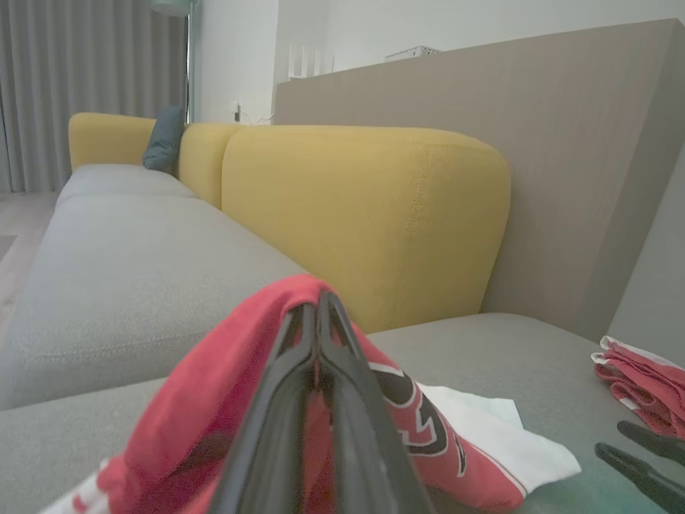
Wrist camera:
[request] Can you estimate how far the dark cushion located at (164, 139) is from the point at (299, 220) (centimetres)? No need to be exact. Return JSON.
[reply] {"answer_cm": 165}
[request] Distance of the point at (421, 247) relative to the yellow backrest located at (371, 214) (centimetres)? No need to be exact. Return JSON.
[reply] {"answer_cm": 12}
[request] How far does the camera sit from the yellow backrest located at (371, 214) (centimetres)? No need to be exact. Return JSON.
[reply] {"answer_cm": 69}
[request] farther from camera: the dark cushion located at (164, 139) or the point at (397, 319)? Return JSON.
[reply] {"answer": "dark cushion located at (164, 139)"}
